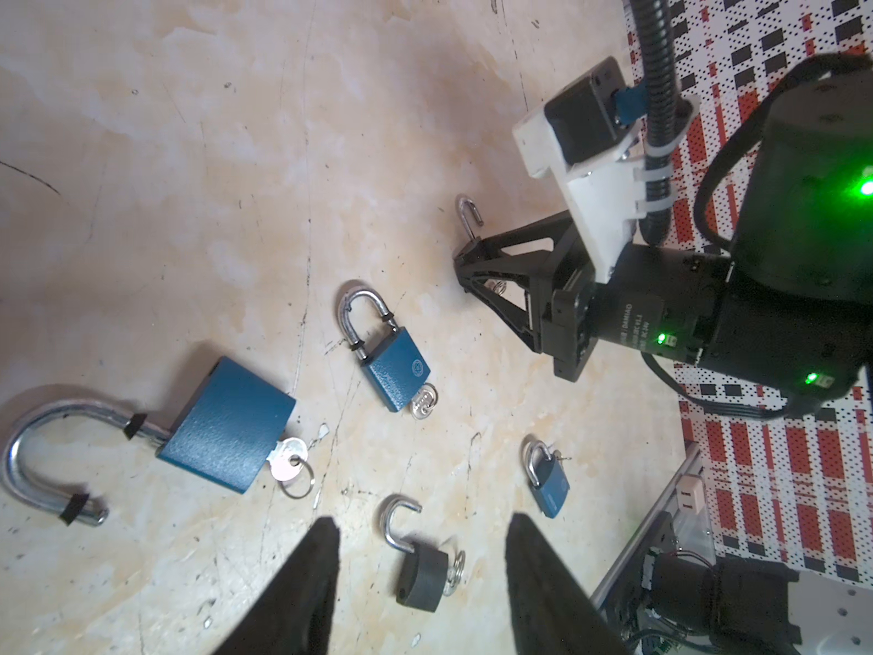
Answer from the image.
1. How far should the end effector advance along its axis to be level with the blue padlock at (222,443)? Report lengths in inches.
2.4 inches
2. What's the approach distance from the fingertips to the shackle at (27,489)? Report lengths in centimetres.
3.1 centimetres
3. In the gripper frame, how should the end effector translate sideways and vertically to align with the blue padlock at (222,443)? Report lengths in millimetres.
84 millimetres left and 25 millimetres down
